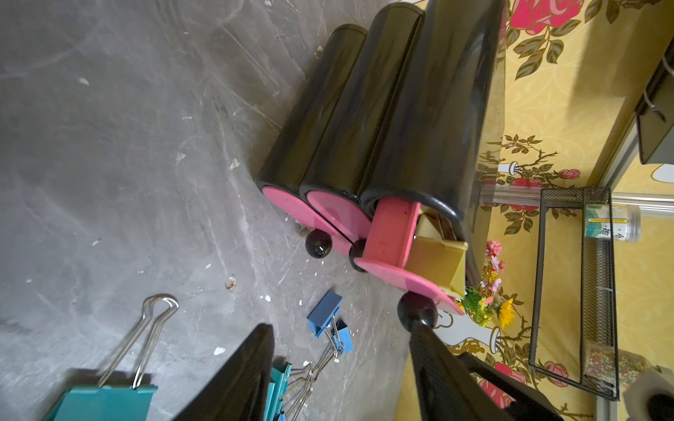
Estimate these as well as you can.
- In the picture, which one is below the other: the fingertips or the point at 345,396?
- The point at 345,396.
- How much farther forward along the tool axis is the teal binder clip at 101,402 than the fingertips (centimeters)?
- 1.7 cm.
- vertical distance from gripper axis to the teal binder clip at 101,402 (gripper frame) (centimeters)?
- Down by 8.5 cm.
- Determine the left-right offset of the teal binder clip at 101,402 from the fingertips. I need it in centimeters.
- Left by 15.0 cm.
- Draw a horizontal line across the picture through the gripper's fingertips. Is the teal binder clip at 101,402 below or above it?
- Below.
